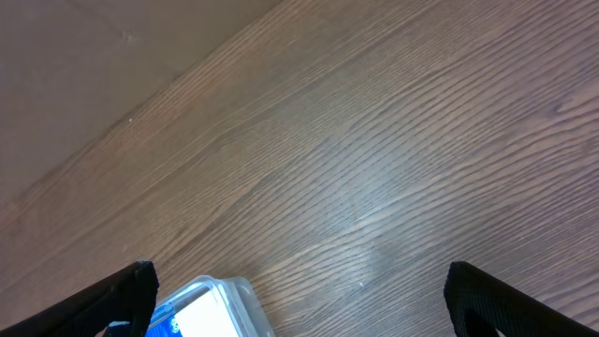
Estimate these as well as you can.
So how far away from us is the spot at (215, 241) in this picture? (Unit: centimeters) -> Approx. 45.8cm
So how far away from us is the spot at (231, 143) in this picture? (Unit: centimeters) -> Approx. 48.3cm
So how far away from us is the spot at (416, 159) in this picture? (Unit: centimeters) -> Approx. 38.9cm
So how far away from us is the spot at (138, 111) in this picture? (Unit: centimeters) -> Approx. 56.2cm
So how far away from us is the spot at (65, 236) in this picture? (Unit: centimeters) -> Approx. 55.8cm
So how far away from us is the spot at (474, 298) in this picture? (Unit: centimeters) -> Approx. 7.9cm
